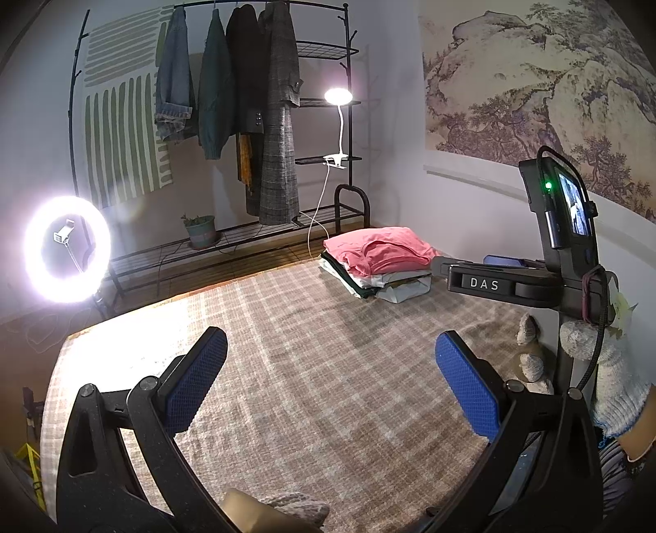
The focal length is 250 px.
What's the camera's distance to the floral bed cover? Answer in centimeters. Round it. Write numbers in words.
no floral bed cover in this image
Looking at this photo, what's the depth of pixel (208, 166)? Answer in centimeters. Round it. Write numbers in words.
one hundred twenty-seven centimetres
Give the pixel coordinates of the plaid bed cover.
(311, 369)
Find the pink shirt and give the pixel.
(379, 251)
Estimate depth: pixel (515, 317). Answer in centimeters. Round it. Write numbers in words.
forty-four centimetres
